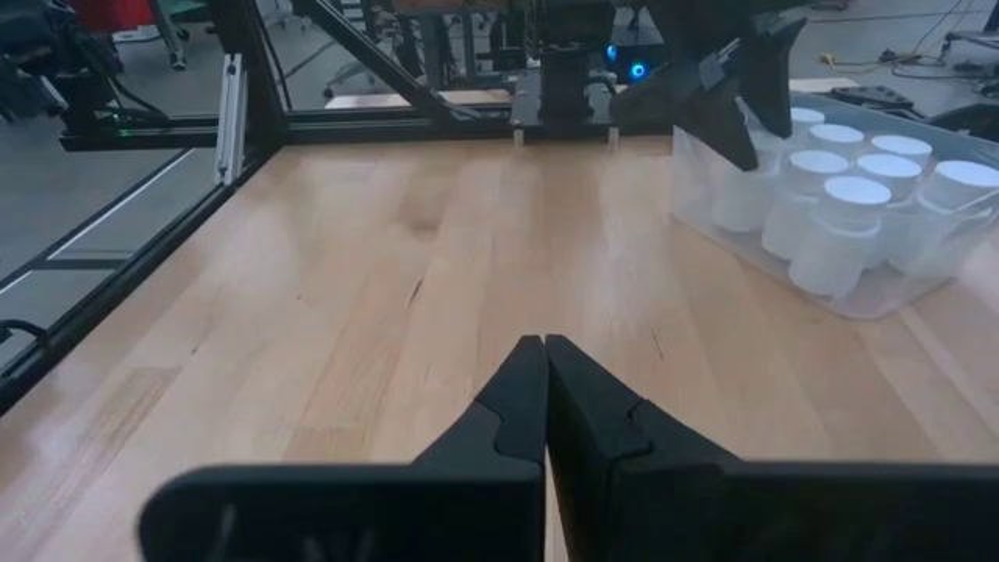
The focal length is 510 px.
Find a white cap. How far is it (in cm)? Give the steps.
Position in the image: (893, 170)
Edge pixels: (873, 155), (913, 189)
Span in pixels = √((913 − 873)² + (189 − 155)²) = 52 px
Actual span ≈ 3.3 cm
Distance from the camera = focal length × actual span ÷ span in pixels = 510 × 3.3 ÷ 52 = 32.4 cm
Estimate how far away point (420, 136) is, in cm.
60.4
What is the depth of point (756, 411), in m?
0.272
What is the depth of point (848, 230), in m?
0.324
